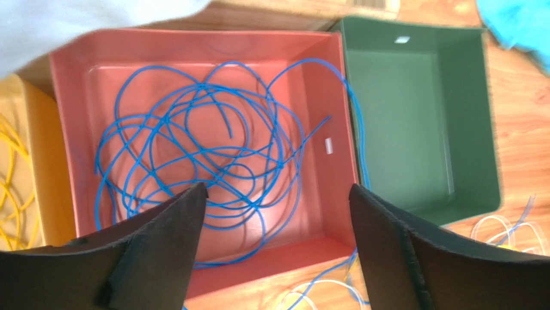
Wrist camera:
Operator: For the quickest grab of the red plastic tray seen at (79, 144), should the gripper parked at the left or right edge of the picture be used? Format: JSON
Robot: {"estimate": "left"}
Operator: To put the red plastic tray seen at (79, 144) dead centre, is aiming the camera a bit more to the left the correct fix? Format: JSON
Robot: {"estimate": "yes"}
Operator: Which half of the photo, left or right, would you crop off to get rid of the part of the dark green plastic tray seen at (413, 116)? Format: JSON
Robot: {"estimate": "right"}
